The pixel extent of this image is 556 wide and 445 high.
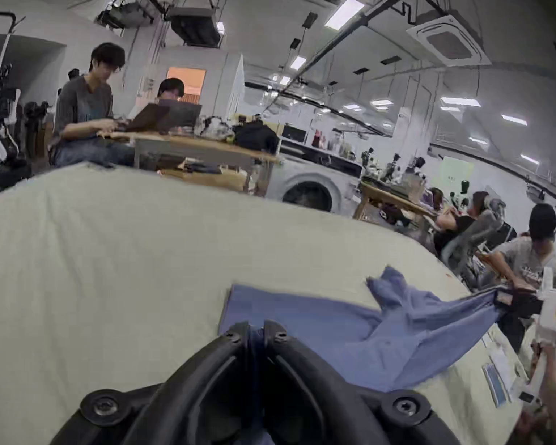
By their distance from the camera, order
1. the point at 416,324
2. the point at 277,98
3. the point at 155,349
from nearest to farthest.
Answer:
the point at 155,349 < the point at 416,324 < the point at 277,98

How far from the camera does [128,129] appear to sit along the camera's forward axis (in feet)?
2.708

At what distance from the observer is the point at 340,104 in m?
7.268

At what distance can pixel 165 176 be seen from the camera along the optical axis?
841 millimetres

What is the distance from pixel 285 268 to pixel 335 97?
8712 mm

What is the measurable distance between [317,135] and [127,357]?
174.3 cm

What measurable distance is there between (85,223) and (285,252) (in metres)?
0.502

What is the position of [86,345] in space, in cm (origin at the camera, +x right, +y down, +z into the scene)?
(-22.2, 14.6, 14.0)

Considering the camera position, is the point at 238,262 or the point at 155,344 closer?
the point at 155,344

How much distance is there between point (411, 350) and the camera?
0.288 metres

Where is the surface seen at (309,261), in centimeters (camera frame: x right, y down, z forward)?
(8.3, 9.8, 52.0)

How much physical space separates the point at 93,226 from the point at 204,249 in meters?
0.273

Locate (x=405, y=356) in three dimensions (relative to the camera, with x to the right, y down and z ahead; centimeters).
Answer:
(23.9, 23.2, 27.6)

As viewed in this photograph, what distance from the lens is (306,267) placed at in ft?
1.589

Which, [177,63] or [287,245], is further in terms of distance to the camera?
[177,63]

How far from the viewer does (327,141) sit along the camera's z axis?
1402 millimetres

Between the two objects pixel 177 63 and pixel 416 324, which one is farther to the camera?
pixel 177 63

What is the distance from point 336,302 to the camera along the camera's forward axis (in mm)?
382

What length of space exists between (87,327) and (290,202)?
1.242 metres

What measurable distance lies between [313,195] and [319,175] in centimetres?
14.6

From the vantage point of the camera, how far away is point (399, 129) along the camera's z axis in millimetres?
5521

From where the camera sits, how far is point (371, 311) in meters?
0.381

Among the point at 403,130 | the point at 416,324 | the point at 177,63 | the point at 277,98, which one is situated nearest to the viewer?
the point at 416,324
